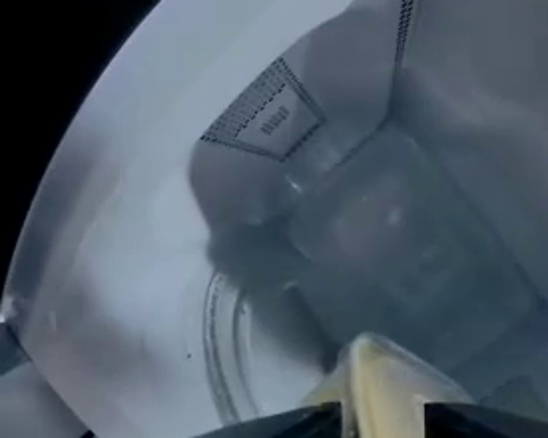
The Euclidean distance from the turntable located at <258, 349> to the surface at <236, 160> measures 11.9 centimetres.
Going straight from the surface at <122, 369> to the surface at <156, 433> covers 2.6 centimetres.
Along the optical axis, the turntable located at <258, 349> lies beyond the surface at <156, 433> by 6.1 centimetres.
Checking the surface at <236, 160> against the surface at <122, 369>, the farther from the camera turns out to be the surface at <236, 160>.
